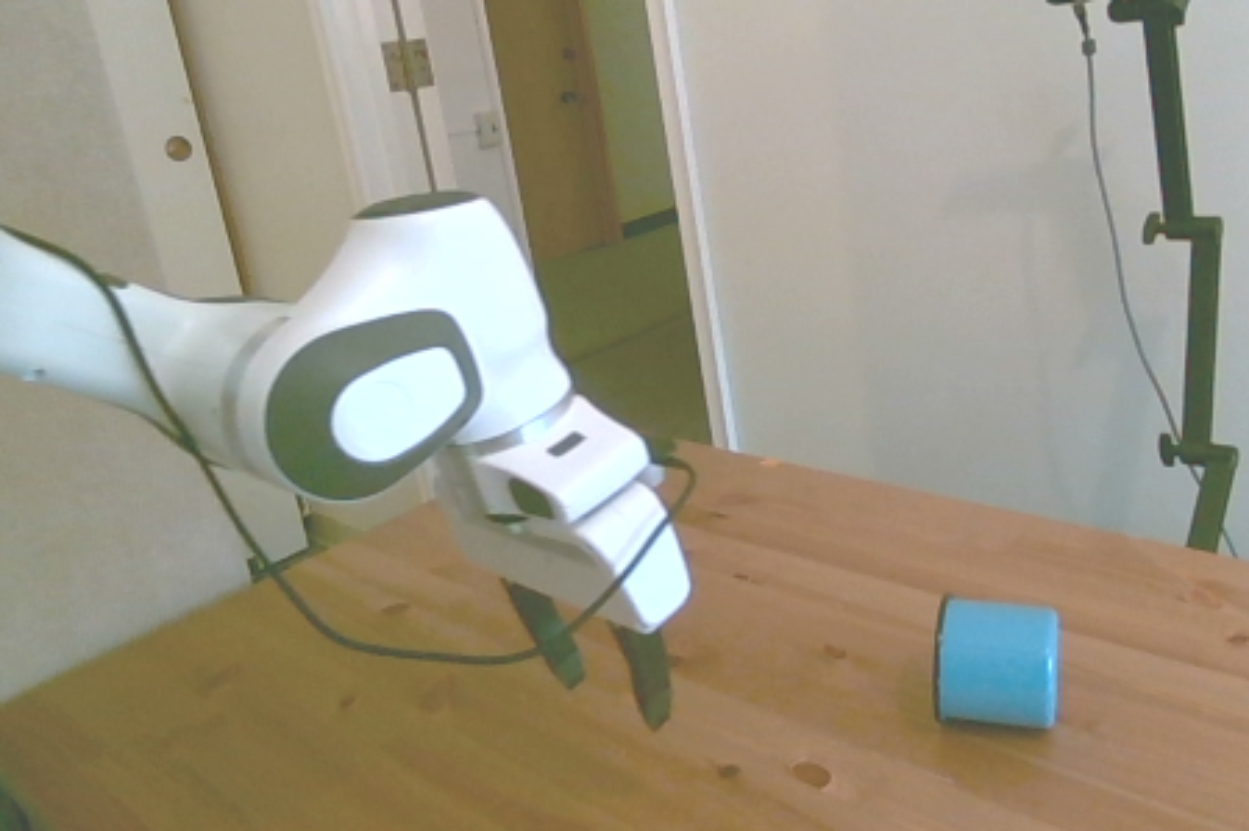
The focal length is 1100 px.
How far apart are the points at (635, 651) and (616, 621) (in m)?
0.023
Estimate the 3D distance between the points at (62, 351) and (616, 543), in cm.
28.6
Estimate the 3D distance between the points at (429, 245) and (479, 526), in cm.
21.7
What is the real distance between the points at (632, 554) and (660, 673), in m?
0.120
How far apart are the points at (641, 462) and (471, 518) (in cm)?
15.9
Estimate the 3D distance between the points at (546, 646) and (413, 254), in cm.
30.6
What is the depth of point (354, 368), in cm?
51.8
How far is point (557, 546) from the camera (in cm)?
64.0
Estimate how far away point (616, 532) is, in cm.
59.0
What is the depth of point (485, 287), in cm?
58.1
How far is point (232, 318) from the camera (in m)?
0.591
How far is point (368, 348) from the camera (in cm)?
52.6
